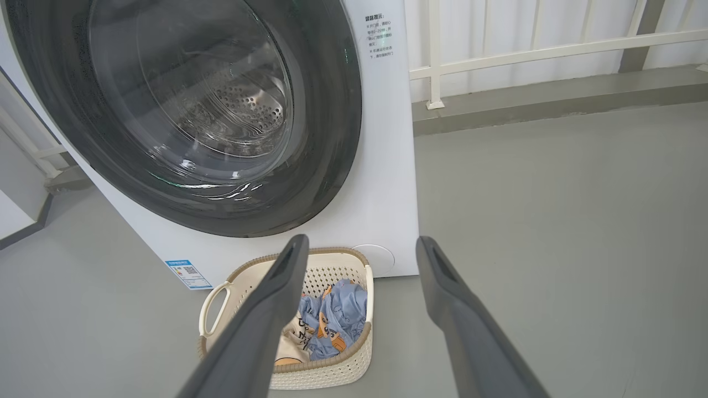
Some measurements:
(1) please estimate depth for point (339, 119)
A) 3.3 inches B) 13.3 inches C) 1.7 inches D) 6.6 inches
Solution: B)
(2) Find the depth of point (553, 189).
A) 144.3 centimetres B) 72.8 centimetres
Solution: B)
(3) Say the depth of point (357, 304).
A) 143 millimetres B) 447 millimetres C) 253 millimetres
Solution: B)
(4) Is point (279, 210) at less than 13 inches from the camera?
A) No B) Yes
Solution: A)
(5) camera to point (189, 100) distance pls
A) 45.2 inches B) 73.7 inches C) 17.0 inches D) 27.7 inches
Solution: C)
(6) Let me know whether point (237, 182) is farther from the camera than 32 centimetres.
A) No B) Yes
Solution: B)
